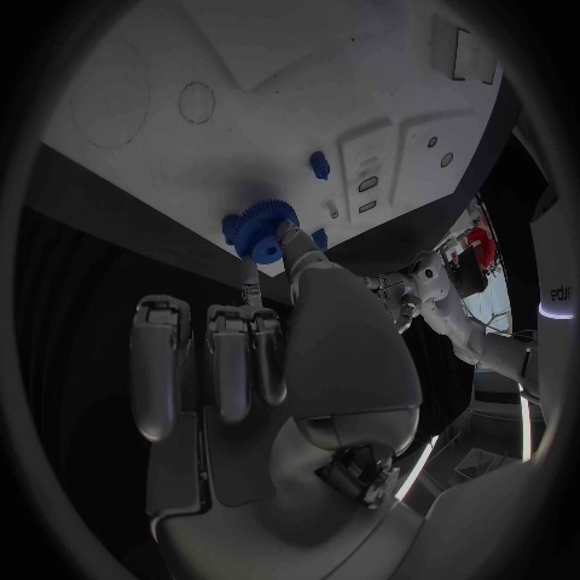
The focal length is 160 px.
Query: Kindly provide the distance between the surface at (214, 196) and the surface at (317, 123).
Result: About 9.9 centimetres, straight-line.
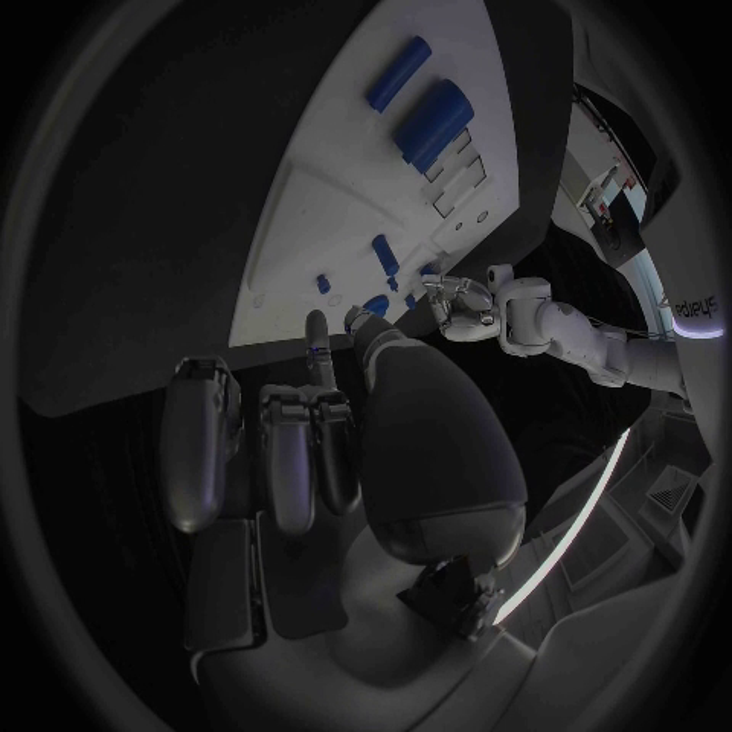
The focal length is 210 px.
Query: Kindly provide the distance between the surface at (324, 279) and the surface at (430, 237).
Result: About 16.9 centimetres, straight-line.
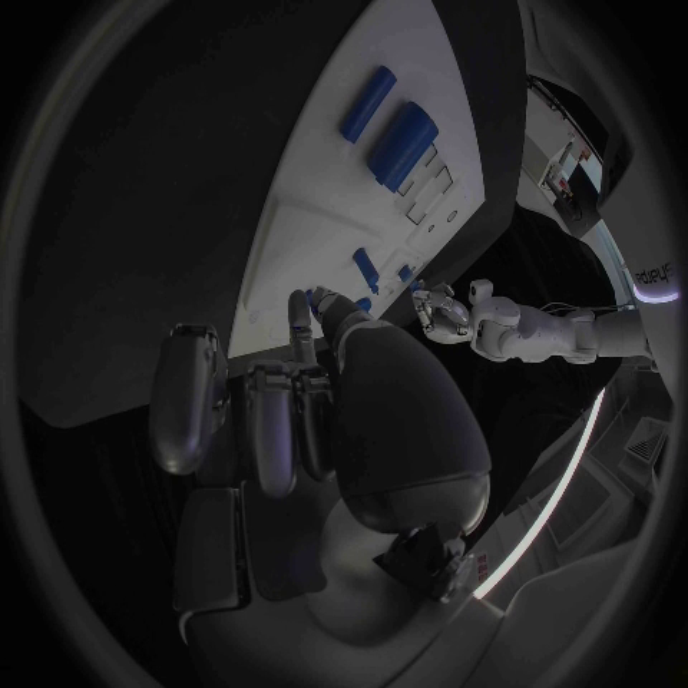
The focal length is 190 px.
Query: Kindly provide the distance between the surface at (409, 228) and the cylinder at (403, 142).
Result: About 14.7 centimetres, straight-line.
